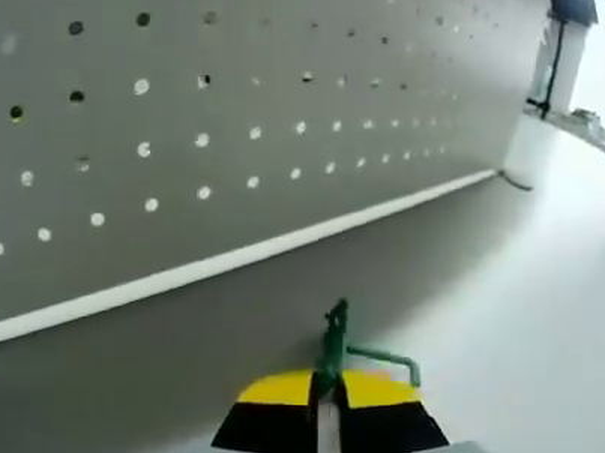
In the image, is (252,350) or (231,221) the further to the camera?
(231,221)

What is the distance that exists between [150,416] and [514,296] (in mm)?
217

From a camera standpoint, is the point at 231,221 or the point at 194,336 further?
the point at 231,221

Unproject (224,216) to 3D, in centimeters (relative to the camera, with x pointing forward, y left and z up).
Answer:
(16.0, 4.0, 0.5)

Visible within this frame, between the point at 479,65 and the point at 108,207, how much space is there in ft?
0.963

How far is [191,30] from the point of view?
0.101 m

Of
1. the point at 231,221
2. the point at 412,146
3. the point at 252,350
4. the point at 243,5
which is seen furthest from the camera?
the point at 412,146

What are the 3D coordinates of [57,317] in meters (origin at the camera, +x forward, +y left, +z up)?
(0.122, 0.125, -0.046)

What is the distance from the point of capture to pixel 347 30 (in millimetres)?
139

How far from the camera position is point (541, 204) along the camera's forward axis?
312mm

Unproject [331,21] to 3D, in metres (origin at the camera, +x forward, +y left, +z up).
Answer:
(0.132, -0.012, 0.099)

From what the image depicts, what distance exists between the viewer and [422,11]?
15.7cm

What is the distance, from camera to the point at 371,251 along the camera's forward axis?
20.5 centimetres

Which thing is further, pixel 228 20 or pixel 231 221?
pixel 231 221

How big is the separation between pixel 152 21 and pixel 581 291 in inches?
12.60

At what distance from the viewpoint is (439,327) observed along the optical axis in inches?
6.02

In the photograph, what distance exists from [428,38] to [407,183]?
0.117 meters

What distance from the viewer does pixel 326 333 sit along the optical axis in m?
0.140

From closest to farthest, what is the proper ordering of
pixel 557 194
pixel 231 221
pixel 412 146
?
pixel 231 221, pixel 412 146, pixel 557 194

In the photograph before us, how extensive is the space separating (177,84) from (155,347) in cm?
11.3

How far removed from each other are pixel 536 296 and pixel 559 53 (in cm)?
208.2

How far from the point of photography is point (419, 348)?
14.1 cm

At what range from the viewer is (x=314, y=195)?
191 millimetres
